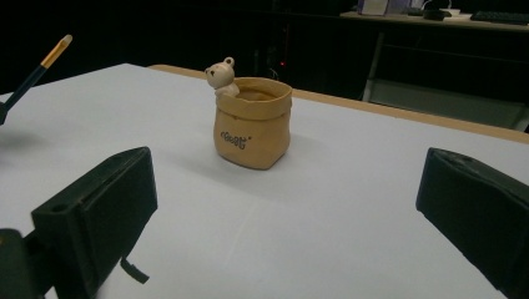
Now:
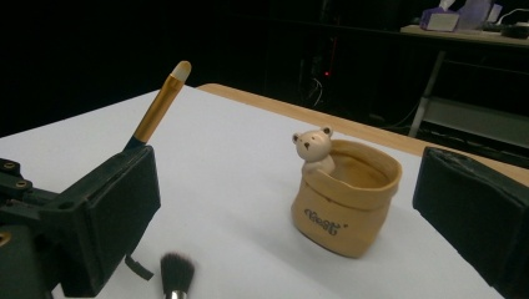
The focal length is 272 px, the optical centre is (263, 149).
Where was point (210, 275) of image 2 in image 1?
hidden
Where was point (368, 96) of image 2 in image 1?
[320, 82]
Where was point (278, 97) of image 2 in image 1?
hidden
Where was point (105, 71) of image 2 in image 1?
hidden
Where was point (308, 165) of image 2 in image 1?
[217, 91]
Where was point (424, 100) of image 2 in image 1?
[369, 82]
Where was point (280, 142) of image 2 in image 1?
hidden
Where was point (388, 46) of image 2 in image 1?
[334, 33]
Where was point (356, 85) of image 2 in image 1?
[308, 72]
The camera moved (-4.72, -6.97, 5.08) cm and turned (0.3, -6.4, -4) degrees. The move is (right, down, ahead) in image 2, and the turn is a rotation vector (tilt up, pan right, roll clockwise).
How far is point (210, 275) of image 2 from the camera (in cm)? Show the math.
Same point in image 1: hidden, so can't triangulate
Depth by eye ≈ 21.9 cm
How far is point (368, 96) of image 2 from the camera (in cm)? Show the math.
Same point in image 1: (320, 82)
Lens distortion: small
Without the rotation = (320, 82) rotated by (-0.3, 6.4, 4) degrees = (357, 87)
Shift in x = 357 - 368 = -11 px
Pixels from centre = 357 - 263 = 94 px
Depth = (focal length * move right - pixels from centre * move ahead) / shift = (272 * (-4.72) - 94 * 5.08) / (-11) = (-1283.84 - 477.52) / (-11) = -1761.36 / (-11) = 160.1 cm
